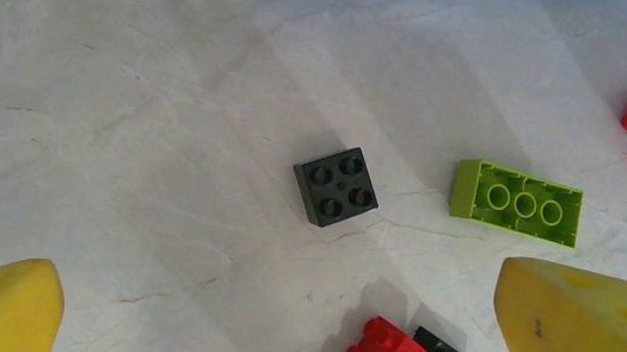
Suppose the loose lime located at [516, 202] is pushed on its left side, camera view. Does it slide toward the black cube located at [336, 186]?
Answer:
No
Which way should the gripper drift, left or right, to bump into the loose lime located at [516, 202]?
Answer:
Right
